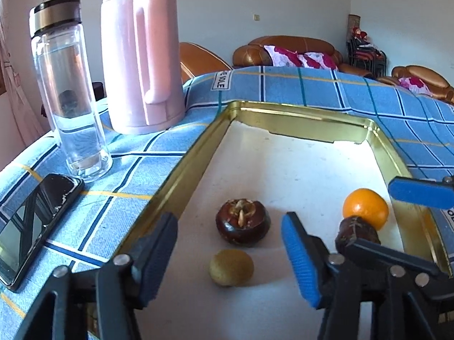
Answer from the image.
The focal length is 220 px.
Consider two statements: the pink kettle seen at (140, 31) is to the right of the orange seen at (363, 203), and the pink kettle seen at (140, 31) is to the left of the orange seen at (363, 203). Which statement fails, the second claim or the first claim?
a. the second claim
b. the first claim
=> b.
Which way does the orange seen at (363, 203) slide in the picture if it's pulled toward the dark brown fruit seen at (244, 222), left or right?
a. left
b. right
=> a.
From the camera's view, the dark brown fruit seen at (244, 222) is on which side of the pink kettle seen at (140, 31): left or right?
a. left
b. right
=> b.
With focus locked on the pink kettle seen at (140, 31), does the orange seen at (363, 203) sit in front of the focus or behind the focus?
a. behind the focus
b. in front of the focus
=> b.
